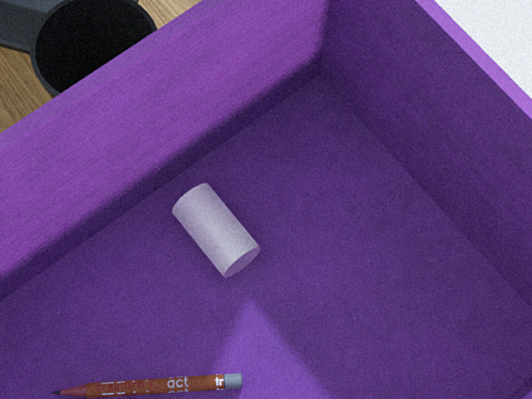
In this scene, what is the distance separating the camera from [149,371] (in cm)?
56.2

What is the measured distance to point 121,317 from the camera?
22.58 inches

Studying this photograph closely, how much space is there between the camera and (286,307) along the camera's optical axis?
57.7cm

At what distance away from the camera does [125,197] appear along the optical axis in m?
0.58

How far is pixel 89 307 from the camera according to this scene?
0.57 metres

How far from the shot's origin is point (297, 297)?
1.902 feet

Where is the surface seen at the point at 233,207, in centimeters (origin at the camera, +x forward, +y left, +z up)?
(60.0, 2.2, -0.5)

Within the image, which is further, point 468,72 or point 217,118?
point 217,118

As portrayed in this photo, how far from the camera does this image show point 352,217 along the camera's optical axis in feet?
1.97

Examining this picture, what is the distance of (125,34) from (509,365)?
1.037ft

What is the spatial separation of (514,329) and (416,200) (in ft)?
0.34

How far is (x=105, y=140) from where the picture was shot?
1.626 ft

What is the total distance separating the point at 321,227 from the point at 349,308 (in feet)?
0.19

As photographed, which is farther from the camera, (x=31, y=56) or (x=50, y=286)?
(x=50, y=286)

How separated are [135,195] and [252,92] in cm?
10.0

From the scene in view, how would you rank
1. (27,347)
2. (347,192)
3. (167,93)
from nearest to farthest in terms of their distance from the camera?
(167,93), (27,347), (347,192)

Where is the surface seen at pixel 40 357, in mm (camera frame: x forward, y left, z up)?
(564, 140, -98)

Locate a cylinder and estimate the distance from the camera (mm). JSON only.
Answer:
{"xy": [215, 229], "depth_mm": 564}
